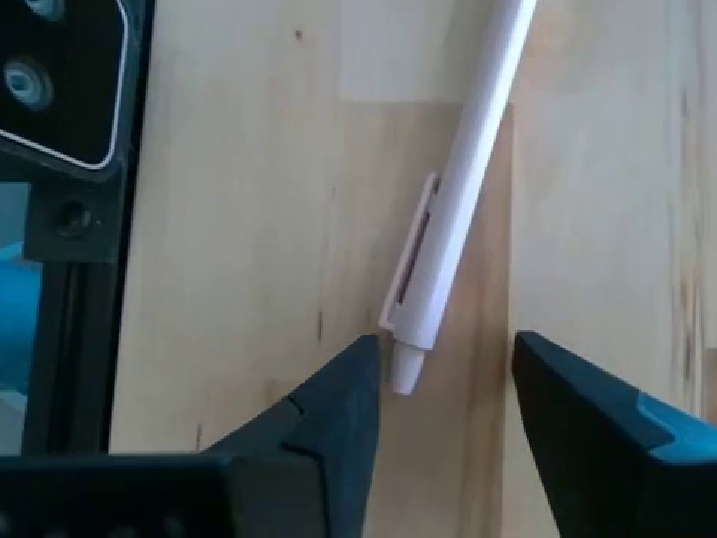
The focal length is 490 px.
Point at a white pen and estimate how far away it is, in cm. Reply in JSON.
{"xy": [411, 314], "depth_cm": 10.6}
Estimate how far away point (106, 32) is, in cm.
10.9
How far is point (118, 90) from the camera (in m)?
0.11
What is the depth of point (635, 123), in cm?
11.0
